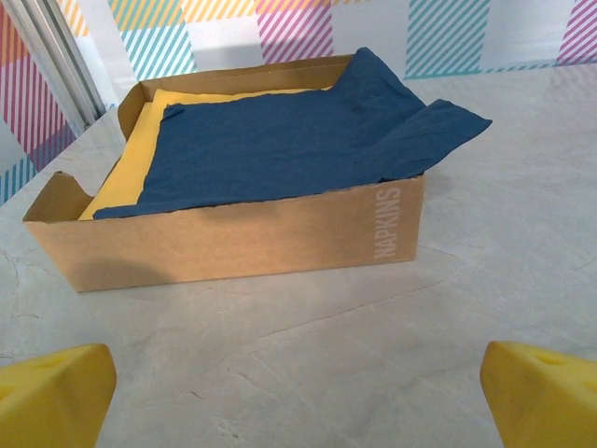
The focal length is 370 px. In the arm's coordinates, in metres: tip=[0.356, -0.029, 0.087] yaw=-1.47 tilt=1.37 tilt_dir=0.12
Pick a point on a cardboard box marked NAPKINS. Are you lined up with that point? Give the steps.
Cardboard box marked NAPKINS: pixel (234, 234)
Where the gripper would land if it went straight down: below the picture
Offset right in the picture ≈ -0.034 m
Offset up in the picture ≈ 0.096 m
Picture right, in the arm's axes = (cos(yaw), sin(yaw)) = (cos(-1.47), sin(-1.47)) = (0.101, -0.995)
Picture up, in the arm's axes = (-sin(yaw), cos(yaw)) = (0.995, 0.101)
Move = offset right × picture right + offset up × picture up = -0.034 × (0.101, -0.995) + 0.096 × (0.995, 0.101) = (0.092, 0.044) m
New position = tip + move = (0.356, -0.029) + (0.092, 0.044) = (0.448, 0.015) m
Distance to move = √(0.092² + 0.044²) = 0.102 m
Lined up (within 0.02 m)? 0.102 ≥ 0.02, so no
